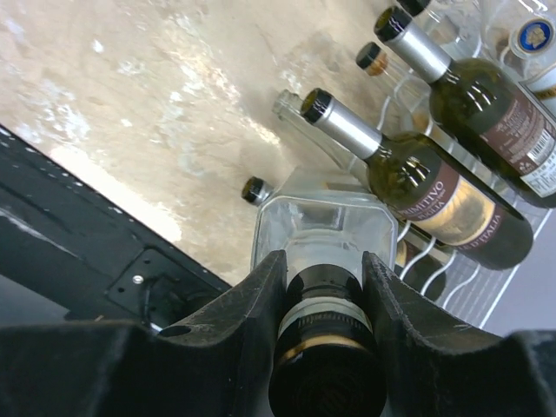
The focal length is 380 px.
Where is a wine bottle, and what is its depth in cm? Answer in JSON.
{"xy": [484, 112], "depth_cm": 33.7}
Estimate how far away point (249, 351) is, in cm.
7.7
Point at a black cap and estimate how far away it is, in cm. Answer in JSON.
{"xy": [318, 100], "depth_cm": 29.3}
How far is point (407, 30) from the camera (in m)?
0.303
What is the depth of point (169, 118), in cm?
38.5
